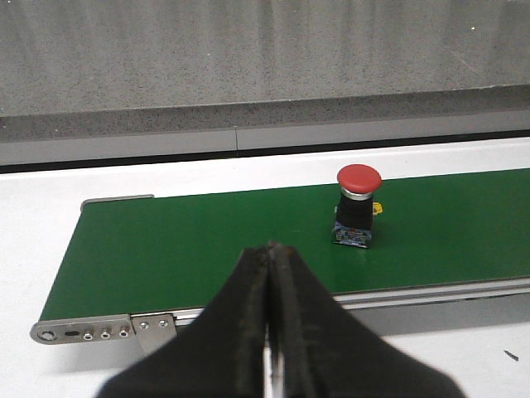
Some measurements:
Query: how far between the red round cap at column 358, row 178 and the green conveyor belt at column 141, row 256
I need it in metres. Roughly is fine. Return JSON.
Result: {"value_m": 0.22}
